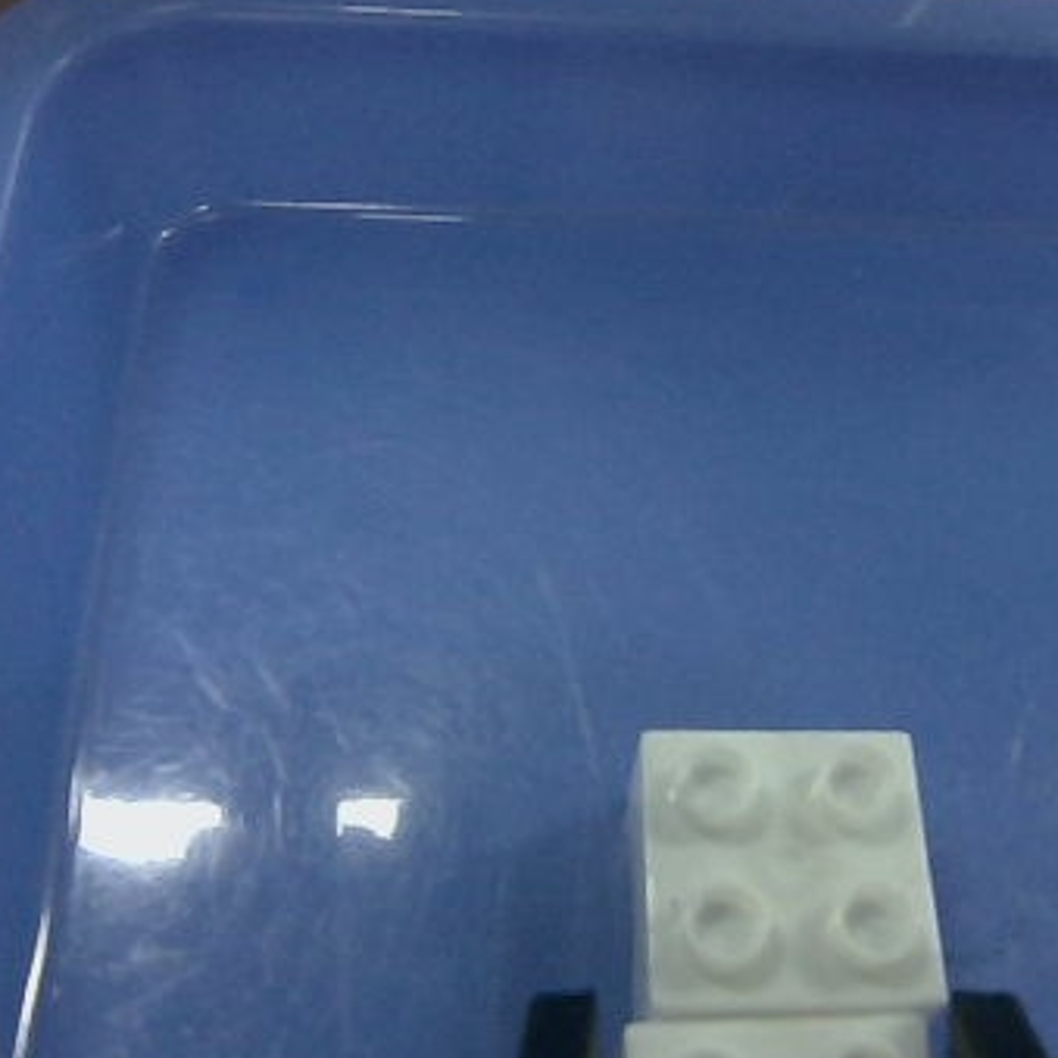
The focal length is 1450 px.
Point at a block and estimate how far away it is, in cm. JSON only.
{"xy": [781, 900], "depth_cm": 16.1}
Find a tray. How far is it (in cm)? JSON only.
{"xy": [407, 385], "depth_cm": 21.6}
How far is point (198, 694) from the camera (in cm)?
18.7
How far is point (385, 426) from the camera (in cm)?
21.2
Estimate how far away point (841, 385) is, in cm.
22.5
